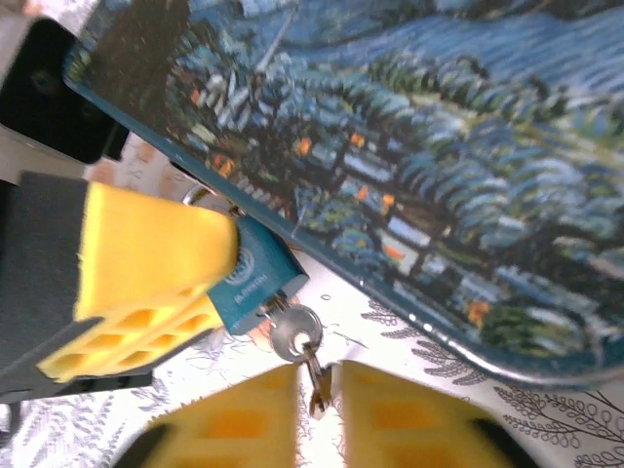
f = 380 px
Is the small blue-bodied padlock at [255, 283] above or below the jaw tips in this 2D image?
above

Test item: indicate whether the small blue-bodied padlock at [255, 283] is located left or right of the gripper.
left

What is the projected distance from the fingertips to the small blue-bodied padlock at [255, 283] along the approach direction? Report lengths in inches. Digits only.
0.4

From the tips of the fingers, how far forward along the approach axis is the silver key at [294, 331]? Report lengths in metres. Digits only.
0.007

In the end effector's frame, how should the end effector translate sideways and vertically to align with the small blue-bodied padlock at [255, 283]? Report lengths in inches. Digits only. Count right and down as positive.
[-0.6, -0.8]

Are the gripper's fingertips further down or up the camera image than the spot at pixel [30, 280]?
down

